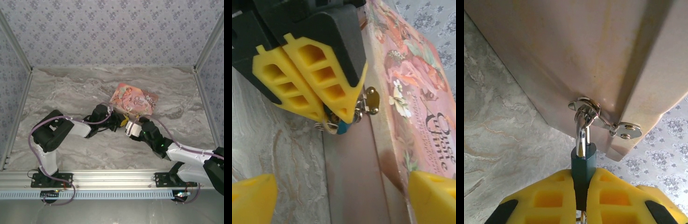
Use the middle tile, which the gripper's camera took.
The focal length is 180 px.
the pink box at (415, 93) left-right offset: right 2.9 inches
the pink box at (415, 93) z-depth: 7.0 inches
